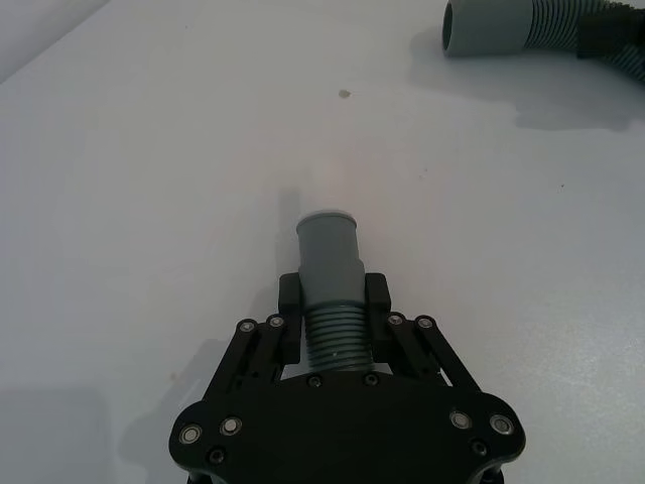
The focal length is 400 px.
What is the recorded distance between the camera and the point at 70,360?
164 millimetres

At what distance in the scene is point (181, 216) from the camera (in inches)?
7.53

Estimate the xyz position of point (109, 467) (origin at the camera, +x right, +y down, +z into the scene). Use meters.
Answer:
(-0.080, 0.084, 0.147)

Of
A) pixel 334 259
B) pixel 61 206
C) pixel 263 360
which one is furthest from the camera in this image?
pixel 61 206

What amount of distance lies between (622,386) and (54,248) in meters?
0.251

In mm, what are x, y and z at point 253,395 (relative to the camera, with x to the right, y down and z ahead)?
(-18, 39, 102)

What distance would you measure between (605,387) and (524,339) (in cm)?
3.3

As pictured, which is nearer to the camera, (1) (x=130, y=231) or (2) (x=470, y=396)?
(2) (x=470, y=396)

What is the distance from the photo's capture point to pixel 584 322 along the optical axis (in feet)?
0.538

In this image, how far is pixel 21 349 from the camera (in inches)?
6.55

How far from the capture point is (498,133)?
8.08 inches

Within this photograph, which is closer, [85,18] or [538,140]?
[538,140]

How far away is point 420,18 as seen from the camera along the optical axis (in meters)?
0.242

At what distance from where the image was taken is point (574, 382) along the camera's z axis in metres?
0.154

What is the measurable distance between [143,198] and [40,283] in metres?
0.059

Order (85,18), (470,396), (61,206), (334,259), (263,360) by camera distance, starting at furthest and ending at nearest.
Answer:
(85,18) → (61,206) → (334,259) → (263,360) → (470,396)

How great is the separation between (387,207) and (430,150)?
0.133ft

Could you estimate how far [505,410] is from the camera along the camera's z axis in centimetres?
9.8

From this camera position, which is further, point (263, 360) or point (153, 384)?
point (153, 384)

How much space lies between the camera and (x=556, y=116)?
8.22 inches

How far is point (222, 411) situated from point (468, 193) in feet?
0.489

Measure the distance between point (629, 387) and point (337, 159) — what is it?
0.157 meters

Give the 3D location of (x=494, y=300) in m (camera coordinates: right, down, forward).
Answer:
(0.074, 0.025, 0.169)
